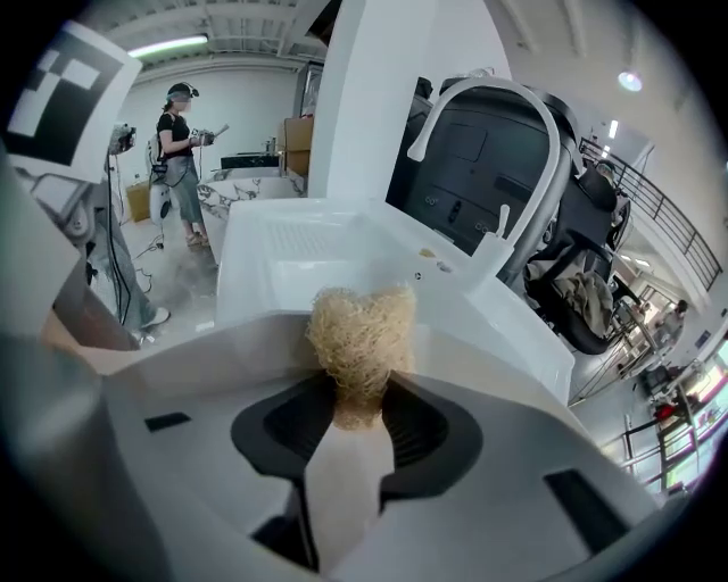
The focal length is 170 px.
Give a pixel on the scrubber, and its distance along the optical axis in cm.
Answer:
[362, 333], 8.7 cm

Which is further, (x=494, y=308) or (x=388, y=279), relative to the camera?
(x=388, y=279)

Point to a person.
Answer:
(183, 142)

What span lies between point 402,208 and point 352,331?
2.664 ft

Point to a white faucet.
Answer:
(553, 149)

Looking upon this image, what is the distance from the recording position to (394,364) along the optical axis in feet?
0.300

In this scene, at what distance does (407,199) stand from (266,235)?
64.1 cm

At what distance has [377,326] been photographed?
0.088m

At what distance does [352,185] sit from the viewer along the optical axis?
0.521 metres

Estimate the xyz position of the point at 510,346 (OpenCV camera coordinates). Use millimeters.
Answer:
(230, 92, 210)

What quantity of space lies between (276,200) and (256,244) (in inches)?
8.01

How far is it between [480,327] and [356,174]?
1.784ft

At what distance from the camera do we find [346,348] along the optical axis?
8.7cm

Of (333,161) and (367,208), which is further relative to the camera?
(367,208)

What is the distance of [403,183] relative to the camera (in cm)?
72.2

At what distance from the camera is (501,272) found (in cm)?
51.8

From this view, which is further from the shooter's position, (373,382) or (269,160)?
(269,160)

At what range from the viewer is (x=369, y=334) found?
0.087m

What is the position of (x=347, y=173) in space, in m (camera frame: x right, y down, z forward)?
(-0.045, -0.360, 0.484)

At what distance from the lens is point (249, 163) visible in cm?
104.8
